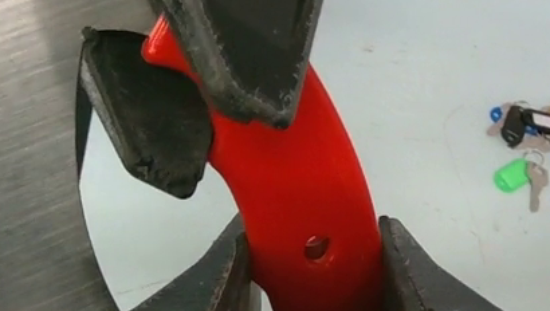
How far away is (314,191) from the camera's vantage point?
0.110m

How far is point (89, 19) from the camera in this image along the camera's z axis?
0.336ft

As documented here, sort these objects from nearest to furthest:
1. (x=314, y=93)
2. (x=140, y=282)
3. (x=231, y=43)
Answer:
(x=231, y=43)
(x=314, y=93)
(x=140, y=282)

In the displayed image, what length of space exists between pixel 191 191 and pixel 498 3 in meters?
0.638

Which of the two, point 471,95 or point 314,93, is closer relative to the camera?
point 314,93

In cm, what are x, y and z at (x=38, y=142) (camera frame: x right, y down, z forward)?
(-4.0, -0.2, 10.3)

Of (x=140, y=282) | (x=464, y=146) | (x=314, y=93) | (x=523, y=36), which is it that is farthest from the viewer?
(x=523, y=36)

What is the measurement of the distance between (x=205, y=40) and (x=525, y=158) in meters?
0.497

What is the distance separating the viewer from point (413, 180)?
0.481m

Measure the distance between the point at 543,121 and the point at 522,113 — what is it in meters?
0.024

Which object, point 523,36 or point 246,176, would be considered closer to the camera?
point 246,176

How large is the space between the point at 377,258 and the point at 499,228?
0.391m

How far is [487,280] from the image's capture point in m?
0.438

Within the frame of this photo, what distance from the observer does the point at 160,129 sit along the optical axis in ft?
0.334

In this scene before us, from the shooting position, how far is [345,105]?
0.513 m

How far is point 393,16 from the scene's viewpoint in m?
0.597

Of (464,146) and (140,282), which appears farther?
(464,146)

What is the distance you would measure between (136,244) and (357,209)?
0.315 metres

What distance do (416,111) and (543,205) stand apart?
0.141m

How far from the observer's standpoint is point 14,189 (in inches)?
4.10

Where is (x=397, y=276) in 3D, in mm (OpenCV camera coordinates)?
(22, 21, 99)

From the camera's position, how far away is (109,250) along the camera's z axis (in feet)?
1.309

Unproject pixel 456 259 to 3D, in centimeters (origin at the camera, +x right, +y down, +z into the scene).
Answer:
(14.4, 8.2, 44.5)
